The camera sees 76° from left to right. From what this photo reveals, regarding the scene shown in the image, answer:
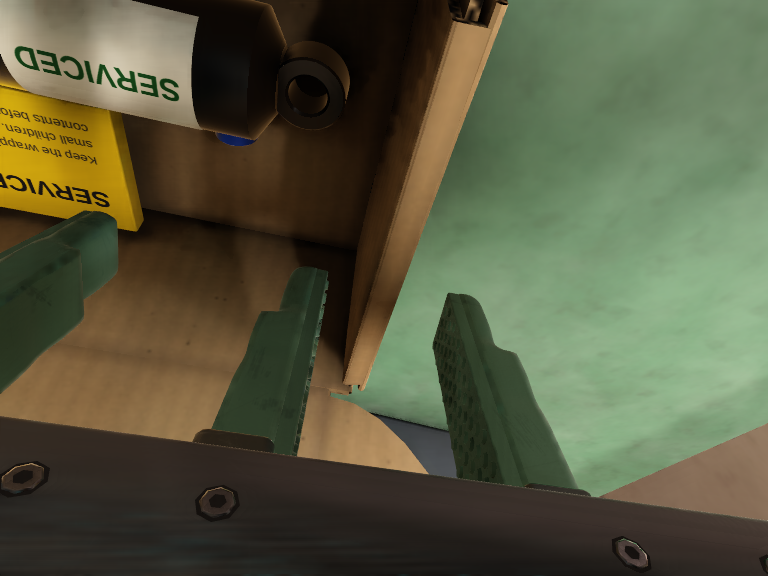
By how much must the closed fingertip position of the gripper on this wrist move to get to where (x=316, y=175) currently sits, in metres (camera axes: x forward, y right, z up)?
(0.046, -0.027, 0.052)

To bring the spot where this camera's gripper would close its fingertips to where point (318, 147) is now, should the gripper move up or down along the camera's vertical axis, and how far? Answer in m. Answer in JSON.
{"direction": "up", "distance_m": 0.061}

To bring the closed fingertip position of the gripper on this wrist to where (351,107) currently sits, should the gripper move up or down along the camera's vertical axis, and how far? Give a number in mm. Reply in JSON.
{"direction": "up", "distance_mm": 71}

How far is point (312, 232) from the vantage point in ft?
0.728

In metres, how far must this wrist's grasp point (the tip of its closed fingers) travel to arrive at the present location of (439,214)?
0.076

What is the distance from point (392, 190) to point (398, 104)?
0.040 meters

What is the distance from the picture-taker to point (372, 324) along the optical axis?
0.501ft

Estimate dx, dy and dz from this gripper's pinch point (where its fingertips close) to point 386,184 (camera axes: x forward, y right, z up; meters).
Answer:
(-0.009, 0.001, 0.037)

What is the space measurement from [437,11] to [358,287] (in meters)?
0.097

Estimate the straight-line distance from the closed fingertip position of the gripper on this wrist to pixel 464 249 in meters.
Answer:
0.088

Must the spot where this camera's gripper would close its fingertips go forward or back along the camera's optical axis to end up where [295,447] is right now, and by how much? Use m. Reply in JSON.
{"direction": "back", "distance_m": 0.066}

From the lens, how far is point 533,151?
0.617ft

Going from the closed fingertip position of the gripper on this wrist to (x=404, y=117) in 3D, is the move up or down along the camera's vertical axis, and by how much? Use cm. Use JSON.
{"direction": "up", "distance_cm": 5.1}

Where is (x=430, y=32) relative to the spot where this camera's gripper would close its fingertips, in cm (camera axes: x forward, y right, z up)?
(-4.5, 1.1, 6.3)

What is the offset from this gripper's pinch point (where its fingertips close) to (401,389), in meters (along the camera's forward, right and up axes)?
(0.172, 0.012, -0.061)

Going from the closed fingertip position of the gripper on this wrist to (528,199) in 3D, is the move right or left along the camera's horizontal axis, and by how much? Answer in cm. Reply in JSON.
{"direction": "right", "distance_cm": 6.1}

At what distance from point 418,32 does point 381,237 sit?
56mm

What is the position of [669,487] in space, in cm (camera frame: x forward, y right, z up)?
(70.1, 40.8, -28.5)

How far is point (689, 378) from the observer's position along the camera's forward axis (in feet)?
0.966

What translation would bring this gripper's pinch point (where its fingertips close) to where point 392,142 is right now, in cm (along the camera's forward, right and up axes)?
(-0.4, 0.3, 5.1)
